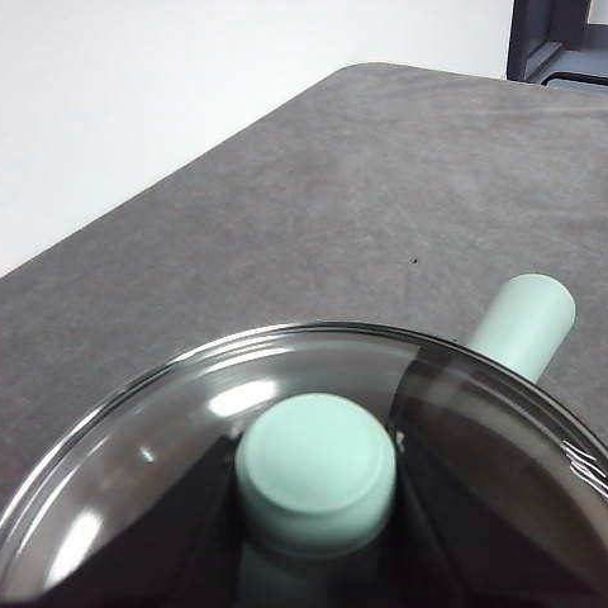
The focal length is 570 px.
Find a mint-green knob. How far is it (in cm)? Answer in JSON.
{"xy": [316, 475], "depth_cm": 10.2}
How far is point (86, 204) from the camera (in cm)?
52.4
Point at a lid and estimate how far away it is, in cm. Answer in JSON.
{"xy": [507, 440], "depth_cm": 16.5}
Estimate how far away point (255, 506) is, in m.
0.101
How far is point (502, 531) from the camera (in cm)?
7.9
